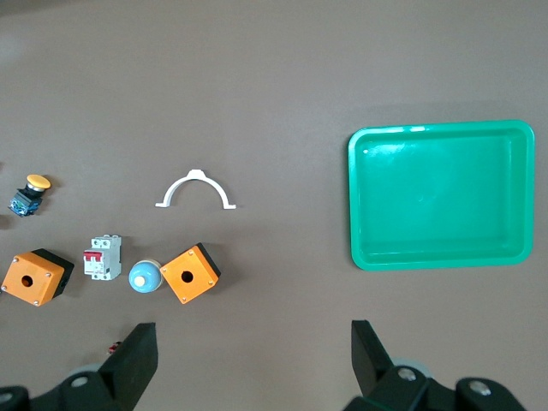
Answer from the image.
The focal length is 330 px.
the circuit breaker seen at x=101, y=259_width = 7 centimetres
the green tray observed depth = 63 centimetres
